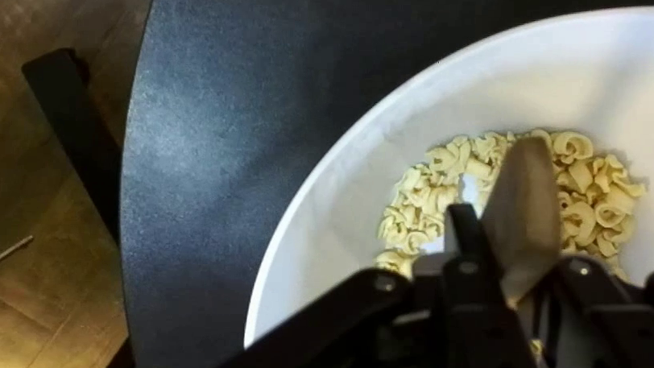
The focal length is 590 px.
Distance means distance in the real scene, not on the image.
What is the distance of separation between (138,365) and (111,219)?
2.519 ft

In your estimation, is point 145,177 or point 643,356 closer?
point 643,356

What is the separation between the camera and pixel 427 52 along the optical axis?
384mm

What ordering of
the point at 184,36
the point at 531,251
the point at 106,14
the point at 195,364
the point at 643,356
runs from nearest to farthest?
the point at 643,356 < the point at 531,251 < the point at 184,36 < the point at 195,364 < the point at 106,14

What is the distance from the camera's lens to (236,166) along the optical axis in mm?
400

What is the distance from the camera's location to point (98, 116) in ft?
3.66

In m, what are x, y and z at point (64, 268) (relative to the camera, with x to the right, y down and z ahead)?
(-0.511, 0.166, 1.217)

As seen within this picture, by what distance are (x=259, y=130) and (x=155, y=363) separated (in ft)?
0.59

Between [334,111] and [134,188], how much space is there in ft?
0.46

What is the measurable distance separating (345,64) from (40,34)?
0.94 meters

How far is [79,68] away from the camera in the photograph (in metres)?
1.12

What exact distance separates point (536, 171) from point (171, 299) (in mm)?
339

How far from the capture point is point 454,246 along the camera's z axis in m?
0.15

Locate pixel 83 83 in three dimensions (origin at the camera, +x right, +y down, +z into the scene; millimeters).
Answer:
(-426, -178, 1098)

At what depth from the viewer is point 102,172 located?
1125mm

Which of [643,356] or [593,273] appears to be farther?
[593,273]

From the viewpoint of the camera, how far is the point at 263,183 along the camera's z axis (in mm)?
401

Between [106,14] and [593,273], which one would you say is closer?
[593,273]

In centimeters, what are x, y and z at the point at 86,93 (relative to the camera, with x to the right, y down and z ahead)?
(-42.1, -15.9, 109.8)

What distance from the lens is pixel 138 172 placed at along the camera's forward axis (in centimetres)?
40.2

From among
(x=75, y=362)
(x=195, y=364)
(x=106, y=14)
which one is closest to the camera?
(x=195, y=364)

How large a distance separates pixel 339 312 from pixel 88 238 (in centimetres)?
118.9

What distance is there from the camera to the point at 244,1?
382 mm
